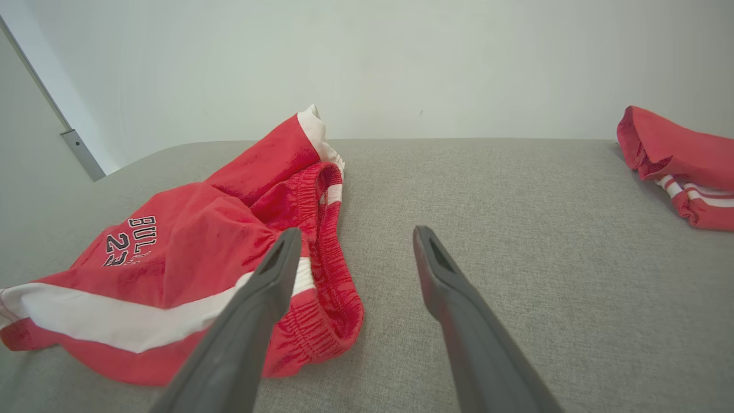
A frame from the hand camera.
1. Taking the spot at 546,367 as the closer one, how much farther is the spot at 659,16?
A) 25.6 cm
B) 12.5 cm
A
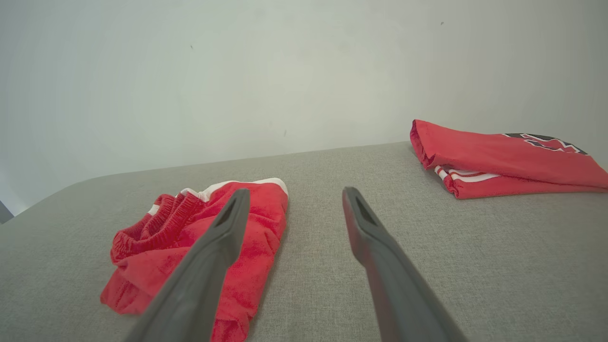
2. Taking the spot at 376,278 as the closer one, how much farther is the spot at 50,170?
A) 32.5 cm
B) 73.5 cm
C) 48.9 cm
B
